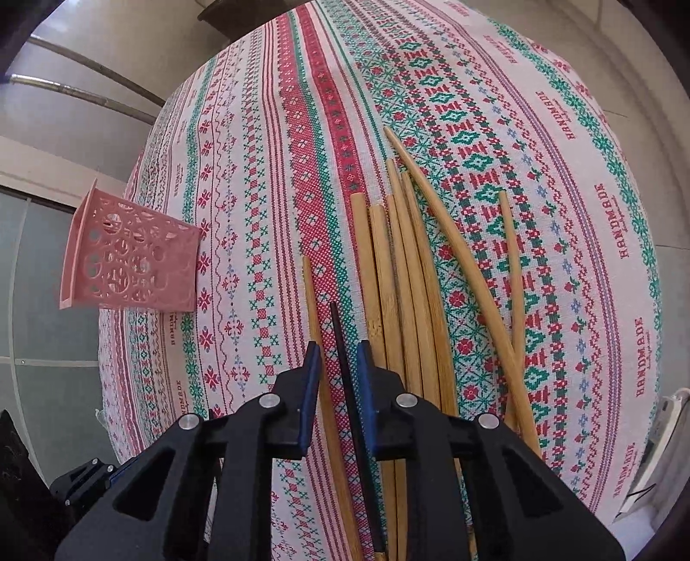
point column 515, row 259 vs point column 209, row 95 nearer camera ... point column 515, row 259
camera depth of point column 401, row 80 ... 13.2 cm
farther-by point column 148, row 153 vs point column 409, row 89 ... 14.9 cm
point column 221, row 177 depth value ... 18.7 cm
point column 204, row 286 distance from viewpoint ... 18.0 cm
